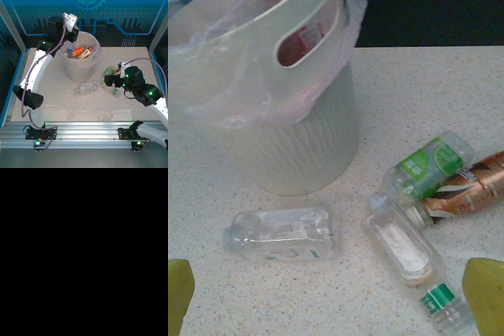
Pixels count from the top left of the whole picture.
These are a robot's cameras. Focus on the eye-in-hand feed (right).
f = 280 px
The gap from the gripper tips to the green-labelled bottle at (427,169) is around 31.5 cm.
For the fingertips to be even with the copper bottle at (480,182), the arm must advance 23.5 cm.
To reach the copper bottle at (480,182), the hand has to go right.
